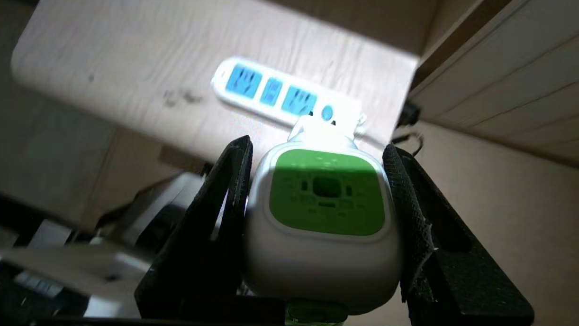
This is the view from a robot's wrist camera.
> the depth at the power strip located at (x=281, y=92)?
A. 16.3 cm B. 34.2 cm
B.
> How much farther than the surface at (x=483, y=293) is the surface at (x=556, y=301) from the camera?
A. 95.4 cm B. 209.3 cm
A.
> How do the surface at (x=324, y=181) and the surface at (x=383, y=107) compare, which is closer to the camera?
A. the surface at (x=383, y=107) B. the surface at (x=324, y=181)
B.
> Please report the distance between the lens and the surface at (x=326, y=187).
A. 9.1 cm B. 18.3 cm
A.
